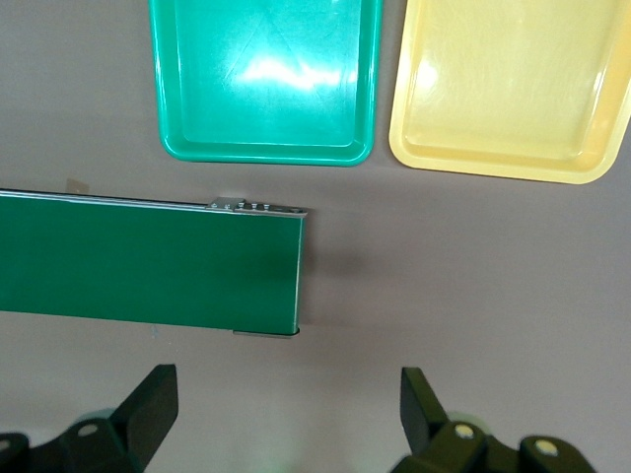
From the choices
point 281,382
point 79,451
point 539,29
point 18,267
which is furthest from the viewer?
point 281,382

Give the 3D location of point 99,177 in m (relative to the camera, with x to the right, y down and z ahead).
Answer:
(-0.285, -0.078, 0.493)

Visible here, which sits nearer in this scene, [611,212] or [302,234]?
[302,234]

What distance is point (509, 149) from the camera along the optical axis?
464 mm

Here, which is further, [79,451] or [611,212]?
[611,212]

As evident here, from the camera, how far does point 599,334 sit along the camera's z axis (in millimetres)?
535

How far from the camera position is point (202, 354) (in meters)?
0.568

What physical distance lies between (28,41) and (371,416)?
0.679 metres

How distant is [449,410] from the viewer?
583mm

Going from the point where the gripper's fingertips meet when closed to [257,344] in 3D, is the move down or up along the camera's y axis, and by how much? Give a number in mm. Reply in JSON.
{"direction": "down", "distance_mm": 97}

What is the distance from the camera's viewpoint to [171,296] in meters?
0.460

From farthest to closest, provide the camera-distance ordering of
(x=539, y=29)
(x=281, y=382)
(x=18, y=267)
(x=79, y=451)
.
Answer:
1. (x=281, y=382)
2. (x=18, y=267)
3. (x=539, y=29)
4. (x=79, y=451)

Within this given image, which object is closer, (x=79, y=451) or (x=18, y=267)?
(x=79, y=451)

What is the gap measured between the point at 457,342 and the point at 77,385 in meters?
0.587

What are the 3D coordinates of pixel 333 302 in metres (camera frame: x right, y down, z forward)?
(0.022, 0.089, 0.534)

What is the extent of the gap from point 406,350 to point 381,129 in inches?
12.34

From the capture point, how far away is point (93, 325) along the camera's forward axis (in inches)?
22.05

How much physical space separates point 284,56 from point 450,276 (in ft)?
1.147

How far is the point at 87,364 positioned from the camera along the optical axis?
581mm

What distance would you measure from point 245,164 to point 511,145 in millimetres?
329

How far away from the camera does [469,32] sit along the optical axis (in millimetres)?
425

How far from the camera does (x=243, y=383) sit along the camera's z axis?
1.908 ft

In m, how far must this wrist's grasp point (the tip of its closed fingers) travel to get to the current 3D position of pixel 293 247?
0.282

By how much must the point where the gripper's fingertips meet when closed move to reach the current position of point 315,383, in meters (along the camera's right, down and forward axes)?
(0.006, 0.161, 0.413)

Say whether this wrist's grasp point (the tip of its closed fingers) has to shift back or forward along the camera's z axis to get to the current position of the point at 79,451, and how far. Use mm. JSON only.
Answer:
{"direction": "back", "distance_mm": 67}

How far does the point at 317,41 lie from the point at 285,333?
34.9cm

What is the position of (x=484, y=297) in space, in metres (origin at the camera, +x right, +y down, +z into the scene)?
(0.229, 0.081, 0.524)
